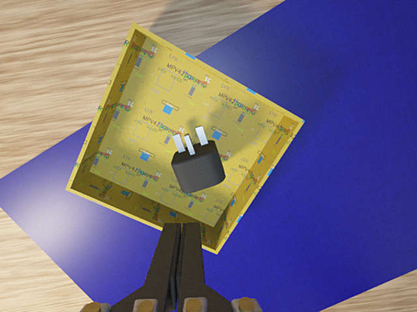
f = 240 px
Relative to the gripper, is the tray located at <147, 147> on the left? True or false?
true

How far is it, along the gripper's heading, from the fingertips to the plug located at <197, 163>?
Around 8.8 cm forward.

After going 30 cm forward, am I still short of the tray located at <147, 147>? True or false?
false

